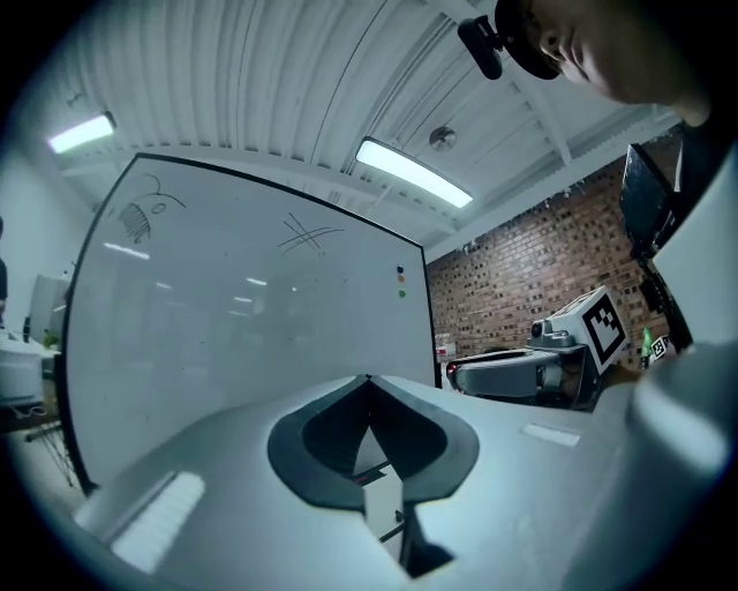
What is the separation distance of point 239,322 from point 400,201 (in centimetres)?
212.4

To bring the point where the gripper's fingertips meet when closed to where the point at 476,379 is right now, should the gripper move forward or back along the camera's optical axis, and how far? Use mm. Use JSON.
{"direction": "forward", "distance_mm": 26}

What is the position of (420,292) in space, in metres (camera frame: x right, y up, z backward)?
(0.219, 0.003, -0.753)

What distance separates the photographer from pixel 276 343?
0.371 meters

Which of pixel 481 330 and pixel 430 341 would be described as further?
pixel 481 330

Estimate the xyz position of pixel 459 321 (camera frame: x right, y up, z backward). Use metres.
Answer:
(1.197, -0.381, -2.188)

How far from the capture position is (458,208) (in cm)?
220.4

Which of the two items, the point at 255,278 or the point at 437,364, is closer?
the point at 255,278

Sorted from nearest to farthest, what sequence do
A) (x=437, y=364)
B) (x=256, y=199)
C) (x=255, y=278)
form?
(x=255, y=278) → (x=256, y=199) → (x=437, y=364)

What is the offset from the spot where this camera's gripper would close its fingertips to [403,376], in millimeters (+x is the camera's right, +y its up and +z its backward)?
(106, -243, -467)

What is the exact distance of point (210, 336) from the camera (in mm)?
287

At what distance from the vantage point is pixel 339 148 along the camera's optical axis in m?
1.347

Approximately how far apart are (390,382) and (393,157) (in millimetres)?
1450

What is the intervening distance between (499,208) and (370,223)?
2.098 m

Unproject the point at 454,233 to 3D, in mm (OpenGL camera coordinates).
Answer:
(1267, 897, -2404)

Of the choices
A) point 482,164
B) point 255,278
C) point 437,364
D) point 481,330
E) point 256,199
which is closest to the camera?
point 255,278

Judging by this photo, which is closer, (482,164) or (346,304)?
(346,304)

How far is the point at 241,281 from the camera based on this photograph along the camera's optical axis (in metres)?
0.353

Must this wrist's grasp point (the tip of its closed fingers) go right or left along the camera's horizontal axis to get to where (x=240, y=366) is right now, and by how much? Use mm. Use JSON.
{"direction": "left", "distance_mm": 290}

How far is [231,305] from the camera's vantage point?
32.8 cm

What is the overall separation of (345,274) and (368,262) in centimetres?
11.0

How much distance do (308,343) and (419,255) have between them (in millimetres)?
645

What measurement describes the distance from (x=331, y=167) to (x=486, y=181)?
178.2 centimetres

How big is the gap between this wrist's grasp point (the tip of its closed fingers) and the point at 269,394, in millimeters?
367

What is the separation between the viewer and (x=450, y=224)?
239.1 cm

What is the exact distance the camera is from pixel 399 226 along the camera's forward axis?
255.0 cm

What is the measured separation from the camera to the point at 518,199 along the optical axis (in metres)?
1.536
